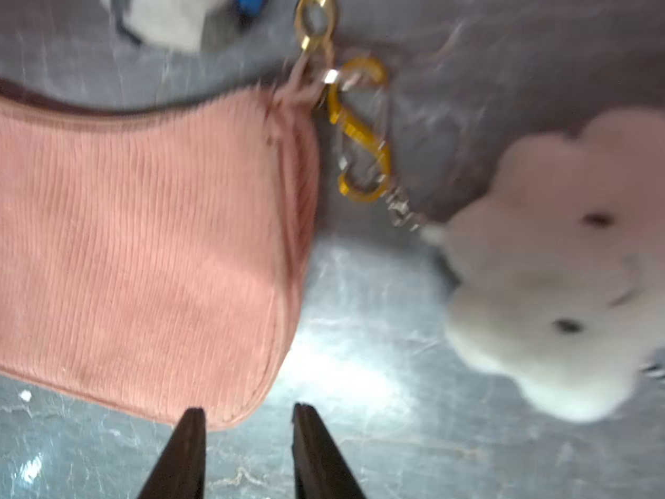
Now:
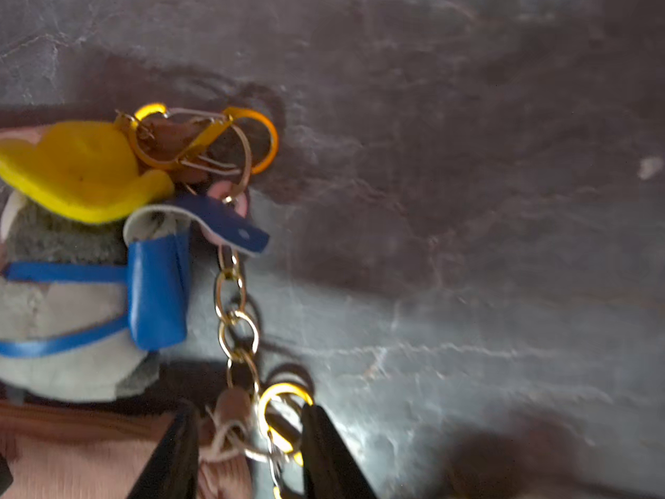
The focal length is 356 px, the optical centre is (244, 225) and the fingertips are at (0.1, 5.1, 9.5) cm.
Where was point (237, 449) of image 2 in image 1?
[316, 83]
